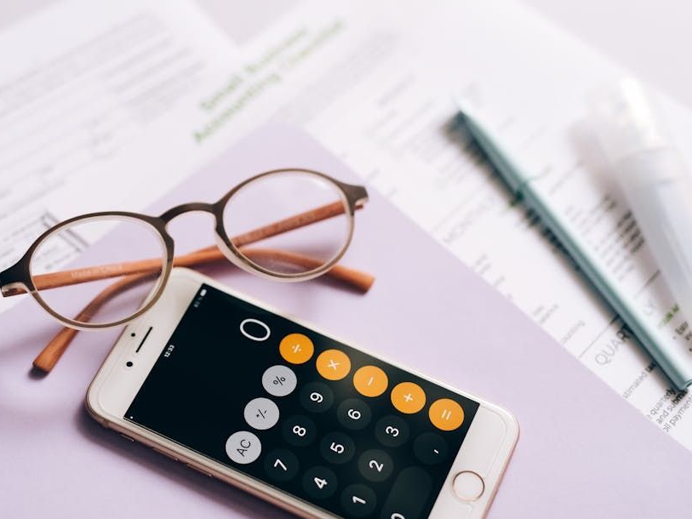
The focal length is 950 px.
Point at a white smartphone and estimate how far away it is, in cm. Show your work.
Position in the image: (301, 416)
Edges: (114, 349), (497, 483)
Size in pixels = √((497 - 114)² + (483 - 349)²) = 406 px
Real size ≈ 13.2 cm
Distance = focal length · real size / size in pixels = 950 · 13.2 / 406 = 30.9 cm
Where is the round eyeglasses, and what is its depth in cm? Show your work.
Position in the image: (145, 258)
Edges: (2, 288), (363, 202)
Size in pixels = √((363 - 2)² + (288 - 202)²) = 371 px
Real size ≈ 13.5 cm
Distance = focal length · real size / size in pixels = 950 · 13.5 / 371 = 34.6 cm
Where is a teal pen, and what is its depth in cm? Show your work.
Position in the image: (576, 249)
Edges: (457, 102), (689, 384)
Size in pixels = √((689 - 457)² + (384 - 102)²) = 365 px
Real size ≈ 13.6 cm
Distance = focal length · real size / size in pixels = 950 · 13.6 / 365 = 35.4 cm
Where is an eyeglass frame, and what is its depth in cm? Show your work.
Position in the image: (160, 223)
Edges: (1, 284), (368, 196)
Size in pixels = √((368 - 1)² + (284 - 196)²) = 377 px
Real size ≈ 13.3 cm
Distance = focal length · real size / size in pixels = 950 · 13.3 / 377 = 33.5 cm
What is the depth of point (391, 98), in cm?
39.2
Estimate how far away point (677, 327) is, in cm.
34.5
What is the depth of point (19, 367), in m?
0.326
